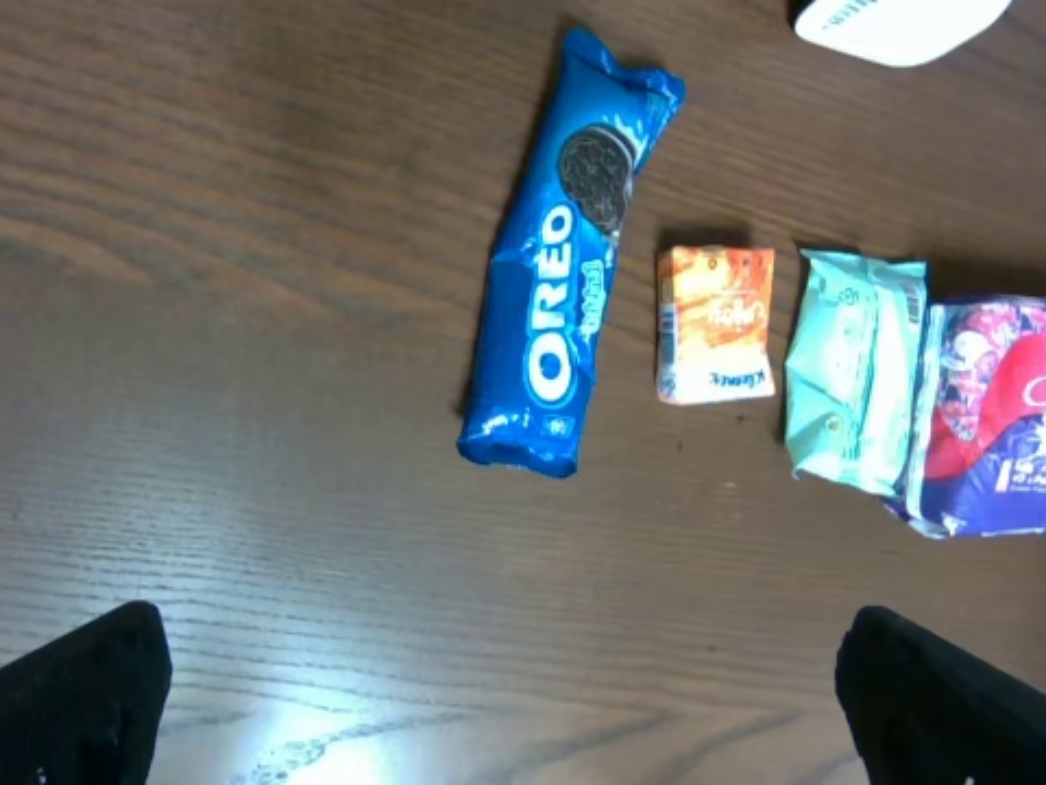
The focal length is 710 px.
[request] Can the hand, opened 2cm, get around the orange packet at <715, 280>? True or false?
[reply] false
[request] Before the grasp: does the mint-green packet at <850, 363> fit within a 3cm grip aperture? True or false?
[reply] false
[request] Estimate depth: the blue Oreo pack at <613, 107>. [centimetres] Digits only.
[reply] 30.9
